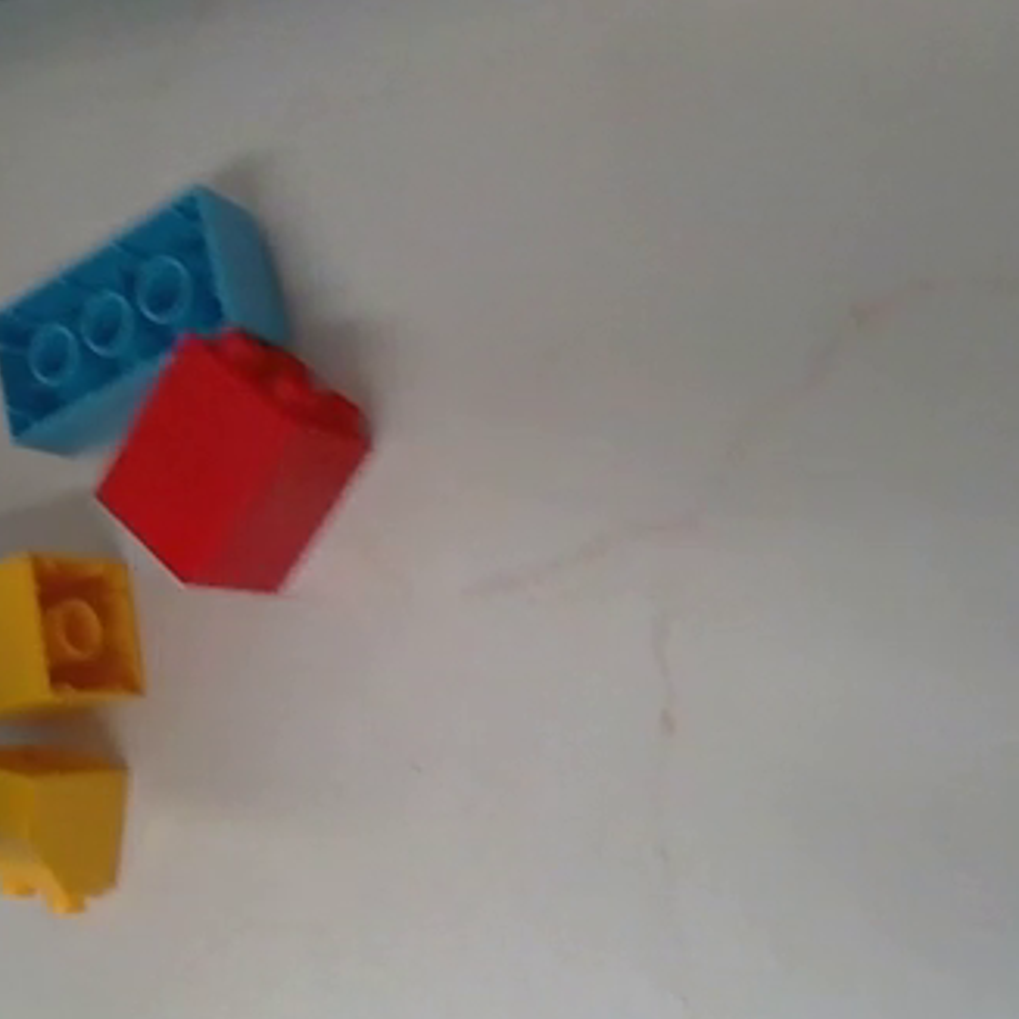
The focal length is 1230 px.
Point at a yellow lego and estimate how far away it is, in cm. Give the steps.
Position in the image: (29, 631)
Opposite edges: (16, 559), (37, 711)
Size in the image = √((37 − 16)² + (711 − 559)²) = 153 px
True size ≈ 3.2 cm
Distance = focal length × true size ÷ size in the image = 1230 × 3.2 ÷ 153 = 25.7 cm
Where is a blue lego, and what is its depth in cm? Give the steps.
Position in the image: (85, 344)
Opposite edges: (4, 403), (268, 249)
Size in the image = √((268 − 4)² + (403 − 249)²) = 306 px
True size ≈ 6.8 cm
Distance = focal length × true size ÷ size in the image = 1230 × 6.8 ÷ 306 = 27.3 cm
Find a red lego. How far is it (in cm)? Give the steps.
Position in the image: (238, 459)
Opposite edges: (145, 410), (321, 522)
Size in the image = √((321 − 145)² + (522 − 410)²) = 209 px
True size ≈ 4.1 cm
Distance = focal length × true size ÷ size in the image = 1230 × 4.1 ÷ 209 = 24.1 cm
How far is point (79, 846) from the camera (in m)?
0.271
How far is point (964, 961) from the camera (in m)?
0.193
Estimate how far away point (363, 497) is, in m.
0.251
